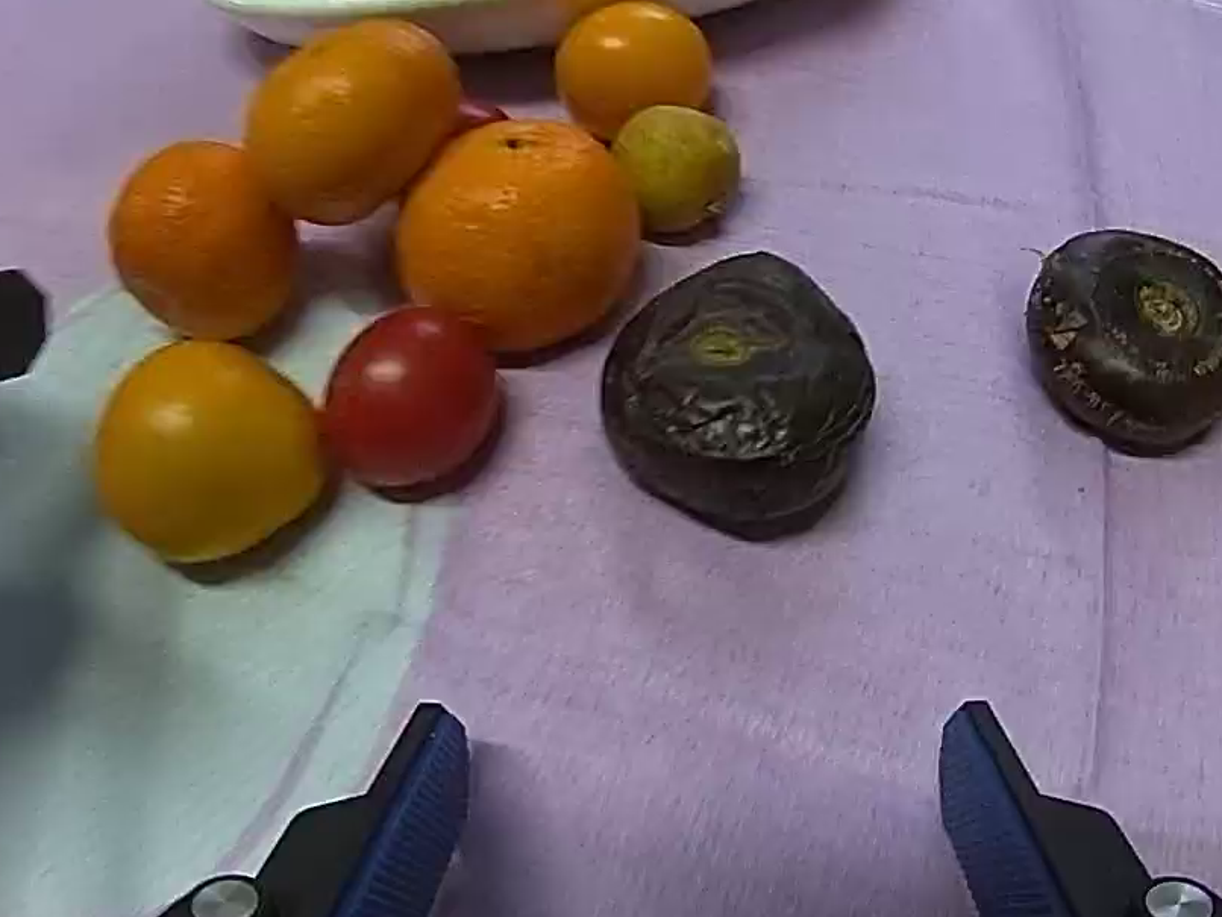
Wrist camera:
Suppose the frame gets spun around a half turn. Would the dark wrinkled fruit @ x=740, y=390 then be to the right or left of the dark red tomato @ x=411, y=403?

left

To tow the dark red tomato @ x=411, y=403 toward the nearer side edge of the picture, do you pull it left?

yes

